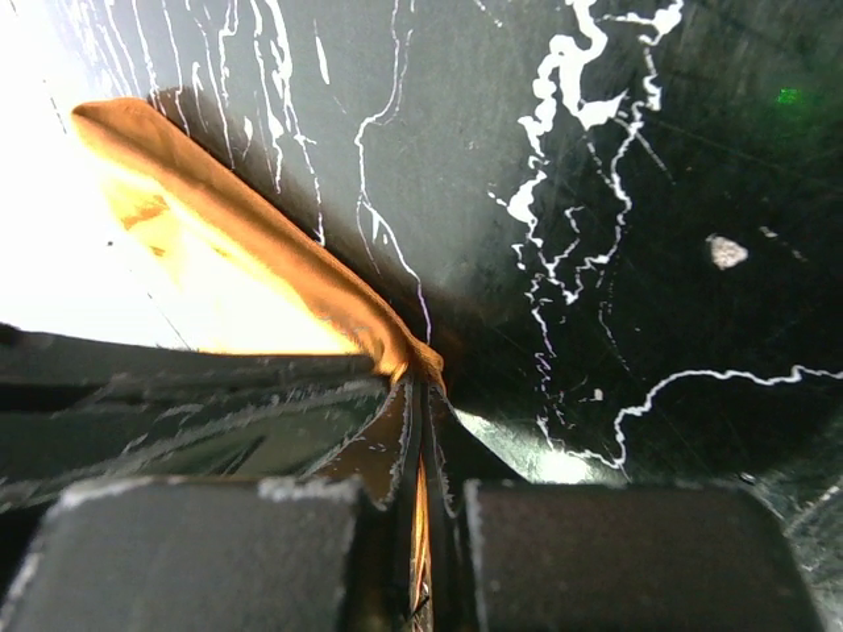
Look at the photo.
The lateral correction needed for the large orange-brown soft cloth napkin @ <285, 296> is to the left.
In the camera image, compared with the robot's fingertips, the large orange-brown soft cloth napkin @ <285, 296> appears higher.
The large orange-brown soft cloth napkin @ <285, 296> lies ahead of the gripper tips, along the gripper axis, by 1.5 in.
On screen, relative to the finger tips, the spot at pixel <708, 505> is lower.
